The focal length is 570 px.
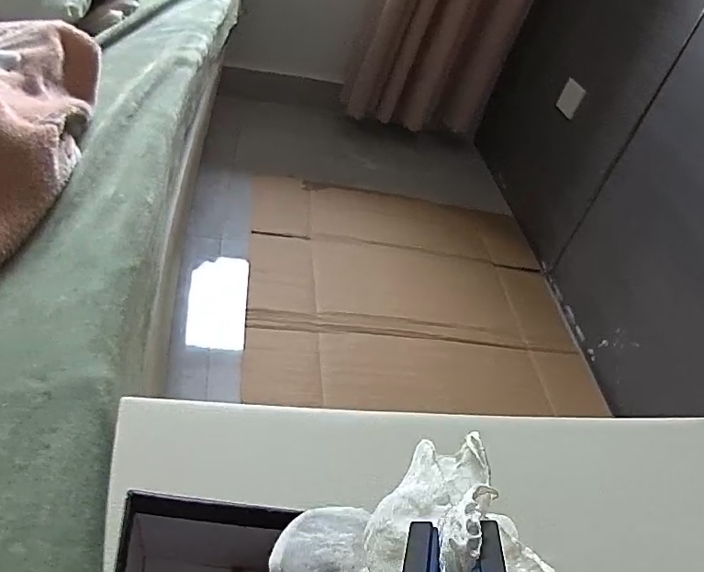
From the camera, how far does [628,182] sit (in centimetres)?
102.8

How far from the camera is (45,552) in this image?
20.3 cm

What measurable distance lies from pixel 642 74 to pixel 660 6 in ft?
0.55

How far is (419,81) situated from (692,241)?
36.25 inches

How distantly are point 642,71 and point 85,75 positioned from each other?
102.4 cm

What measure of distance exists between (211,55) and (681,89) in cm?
82.9

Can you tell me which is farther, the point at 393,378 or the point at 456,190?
the point at 456,190

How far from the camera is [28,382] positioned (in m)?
0.26

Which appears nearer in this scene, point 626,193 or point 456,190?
point 626,193

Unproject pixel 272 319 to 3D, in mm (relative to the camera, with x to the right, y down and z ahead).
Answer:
(-139, 56, 976)

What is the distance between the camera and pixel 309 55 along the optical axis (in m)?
1.58

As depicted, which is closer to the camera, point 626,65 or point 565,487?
point 565,487

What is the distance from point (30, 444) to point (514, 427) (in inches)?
10.68

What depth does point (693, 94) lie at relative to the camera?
86.4cm

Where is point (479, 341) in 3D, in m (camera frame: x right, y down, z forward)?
(0.242, 0.104, 1.053)

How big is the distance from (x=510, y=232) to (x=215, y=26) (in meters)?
0.90

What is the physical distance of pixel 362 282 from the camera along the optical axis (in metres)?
1.11

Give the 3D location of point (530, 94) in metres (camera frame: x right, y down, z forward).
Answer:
(0.469, -0.552, 1.462)

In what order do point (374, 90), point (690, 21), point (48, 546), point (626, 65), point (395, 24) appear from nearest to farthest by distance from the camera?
point (48, 546) < point (690, 21) < point (626, 65) < point (395, 24) < point (374, 90)

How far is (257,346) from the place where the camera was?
92.1 centimetres

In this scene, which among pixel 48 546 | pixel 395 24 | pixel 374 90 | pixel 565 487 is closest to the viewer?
pixel 48 546

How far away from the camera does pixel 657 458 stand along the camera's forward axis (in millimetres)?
323

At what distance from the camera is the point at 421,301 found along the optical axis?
110.2cm
